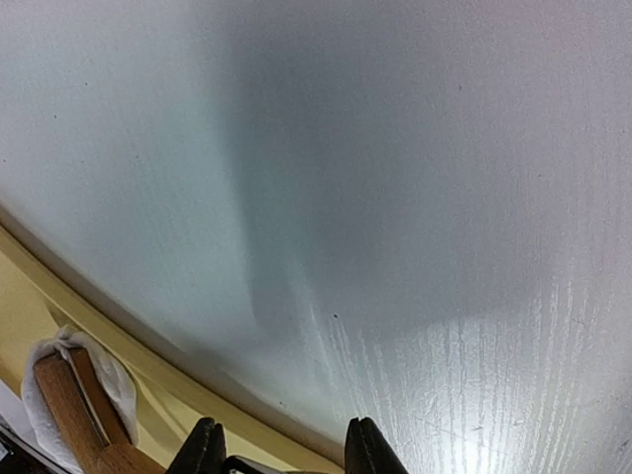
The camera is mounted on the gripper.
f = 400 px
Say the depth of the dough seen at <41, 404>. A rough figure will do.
0.15 m
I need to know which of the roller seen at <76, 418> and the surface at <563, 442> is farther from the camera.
the roller seen at <76, 418>
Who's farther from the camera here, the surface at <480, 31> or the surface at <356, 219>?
the surface at <356, 219>
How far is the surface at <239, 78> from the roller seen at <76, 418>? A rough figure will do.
0.16 m
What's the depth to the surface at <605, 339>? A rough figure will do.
0.08 m
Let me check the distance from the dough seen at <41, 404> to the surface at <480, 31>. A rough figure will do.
0.22 m
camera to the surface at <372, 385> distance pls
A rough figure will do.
0.12 m
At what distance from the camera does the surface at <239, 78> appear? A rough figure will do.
0.08 m
